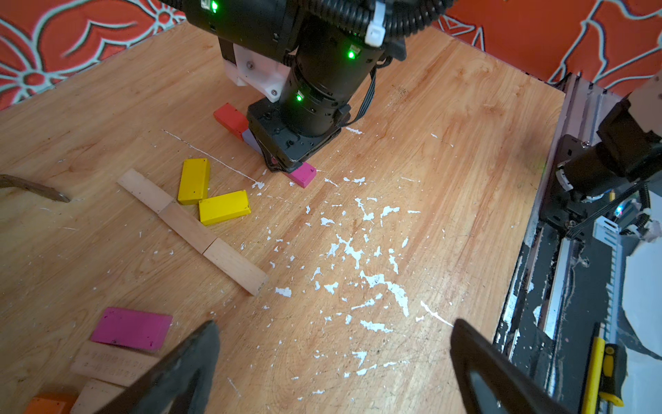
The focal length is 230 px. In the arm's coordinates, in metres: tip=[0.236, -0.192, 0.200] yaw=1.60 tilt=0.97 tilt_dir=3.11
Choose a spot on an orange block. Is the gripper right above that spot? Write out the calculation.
Orange block: at (60, 401)
Where the gripper would land: (320, 333)
Gap right in the image ≈ -0.230 m
Gap up in the image ≈ -0.049 m
Image right, in the arm's axes = (cos(yaw), sin(yaw)) = (cos(1.60), sin(1.60)) = (-0.029, 1.000)
Image up, in the arm's axes = (-sin(yaw), cos(yaw)) = (-1.000, -0.029)
Move = gap right · image right + gap up · image up = -0.230 · (-0.029, 1.000) + (-0.049) · (-1.000, -0.029) = (0.056, -0.229) m
Target = tip + move = (0.236, -0.192) + (0.056, -0.229) = (0.292, -0.421) m
Length of the move = √(0.056² + (-0.229)²) = 0.236 m
Lined up (within 0.02 m)? 0.236 ≥ 0.02, so no
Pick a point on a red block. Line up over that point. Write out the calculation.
Red block: at (231, 118)
Where the gripper would land: (320, 333)
Gap right in the image ≈ -0.147 m
Gap up in the image ≈ 0.274 m
Image right, in the arm's axes = (cos(yaw), sin(yaw)) = (cos(1.60), sin(1.60)) = (-0.029, 1.000)
Image up, in the arm's axes = (-sin(yaw), cos(yaw)) = (-1.000, -0.029)
Move = gap right · image right + gap up · image up = -0.147 · (-0.029, 1.000) + 0.274 · (-1.000, -0.029) = (-0.270, -0.155) m
Target = tip + move = (0.236, -0.192) + (-0.270, -0.155) = (-0.034, -0.347) m
Length of the move = √((-0.270)² + (-0.155)²) = 0.311 m
Already lined up (within 0.02 m)? 0.311 ≥ 0.02, so no
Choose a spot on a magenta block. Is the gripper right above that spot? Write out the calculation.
Magenta block: at (129, 328)
Where the gripper would land: (320, 333)
Gap right in the image ≈ -0.190 m
Gap up in the image ≈ 0.005 m
Image right, in the arm's axes = (cos(yaw), sin(yaw)) = (cos(1.60), sin(1.60)) = (-0.029, 1.000)
Image up, in the arm's axes = (-sin(yaw), cos(yaw)) = (-1.000, -0.029)
Move = gap right · image right + gap up · image up = -0.190 · (-0.029, 1.000) + 0.005 · (-1.000, -0.029) = (0.001, -0.190) m
Target = tip + move = (0.236, -0.192) + (0.001, -0.190) = (0.237, -0.382) m
Length of the move = √(0.001² + (-0.190)²) = 0.190 m
Lined up (within 0.02 m)? 0.190 ≥ 0.02, so no
